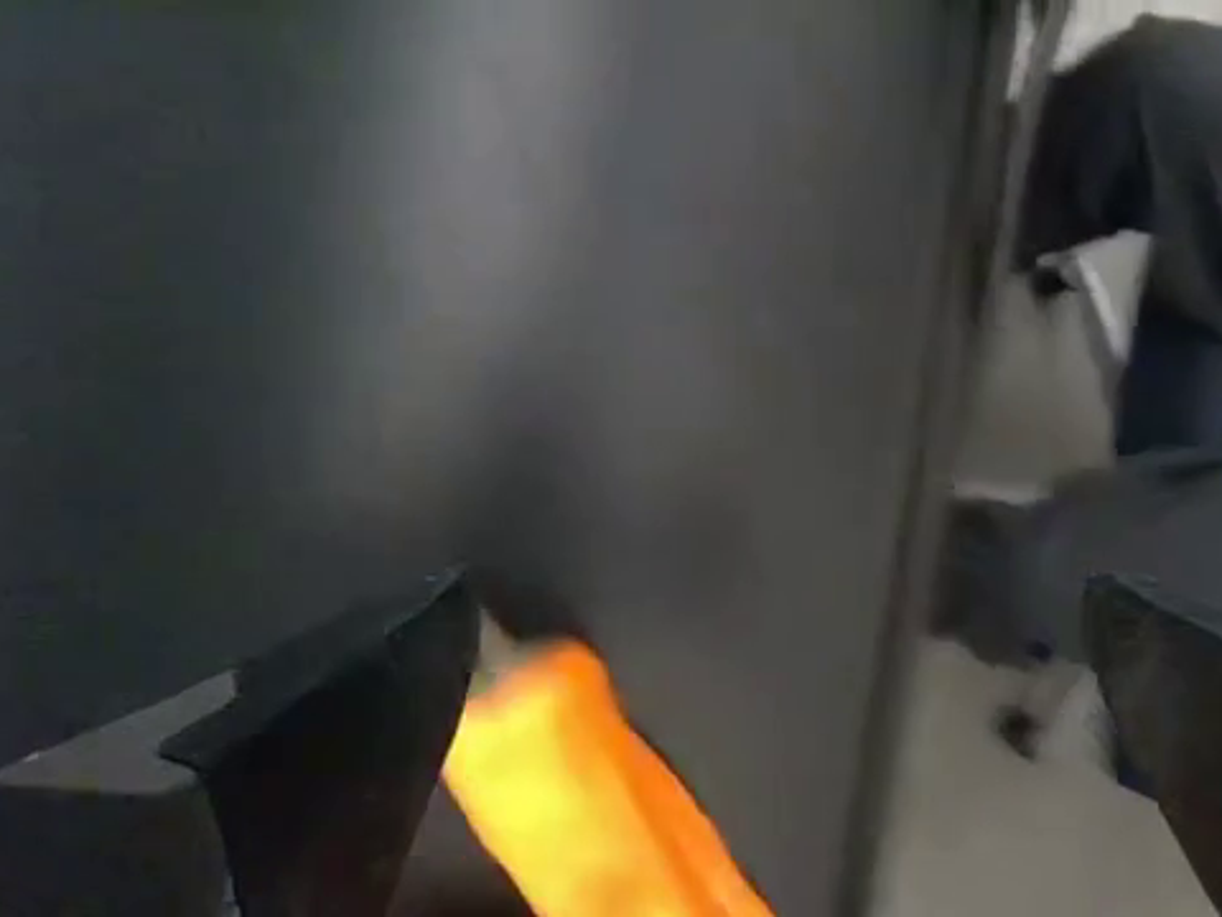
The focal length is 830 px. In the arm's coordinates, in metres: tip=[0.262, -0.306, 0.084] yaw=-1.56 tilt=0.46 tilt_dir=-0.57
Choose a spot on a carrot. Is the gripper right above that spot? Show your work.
Carrot: pixel (571, 775)
Where the gripper would land: (663, 559)
Offset right in the image: about -0.024 m
Offset up in the image: about -0.040 m
Image right, in the arm's axes = (cos(yaw), sin(yaw)) = (cos(-1.56), sin(-1.56)) = (0.011, -1.000)
Image up, in the arm's axes = (-sin(yaw), cos(yaw)) = (1.000, 0.011)
Move = offset right * image right + offset up * image up = -0.024 * (0.011, -1.000) + (-0.040) * (1.000, 0.011) = (-0.040, 0.024) m
Goal = tip + move = (0.262, -0.306) + (-0.040, 0.024) = (0.222, -0.282) m
Length of the move = sqrt((-0.040)^2 + 0.024^2) = 0.047 m
Lined up (within 0.02 m)? 0.047 >= 0.02, so no
